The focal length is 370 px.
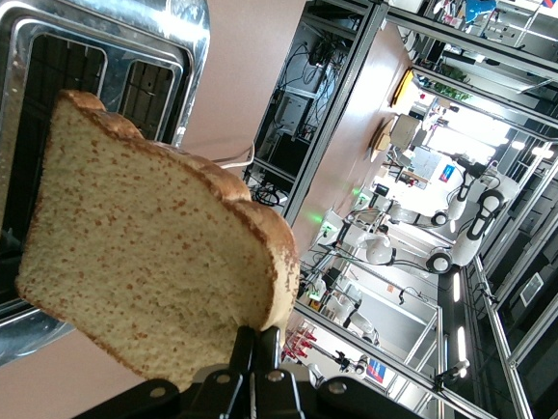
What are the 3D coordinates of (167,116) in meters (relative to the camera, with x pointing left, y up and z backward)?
(0.072, 0.060, -0.241)

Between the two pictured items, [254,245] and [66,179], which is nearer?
[254,245]

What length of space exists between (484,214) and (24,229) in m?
1.86

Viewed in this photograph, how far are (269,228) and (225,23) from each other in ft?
1.55

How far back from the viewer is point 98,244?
17.3 cm

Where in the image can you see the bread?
(150, 266)

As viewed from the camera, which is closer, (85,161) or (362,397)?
(362,397)

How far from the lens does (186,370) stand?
162 mm

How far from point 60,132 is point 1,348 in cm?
13.0

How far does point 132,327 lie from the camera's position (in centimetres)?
17.1

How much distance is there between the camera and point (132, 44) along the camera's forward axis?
187 mm

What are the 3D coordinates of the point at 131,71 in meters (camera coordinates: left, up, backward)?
(0.088, 0.082, -0.222)

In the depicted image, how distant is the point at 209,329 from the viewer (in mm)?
157

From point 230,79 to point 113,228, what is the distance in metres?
0.49

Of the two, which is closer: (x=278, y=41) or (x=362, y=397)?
(x=362, y=397)

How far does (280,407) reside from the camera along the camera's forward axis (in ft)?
0.31

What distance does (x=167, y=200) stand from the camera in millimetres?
158

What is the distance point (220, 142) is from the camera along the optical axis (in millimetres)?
673
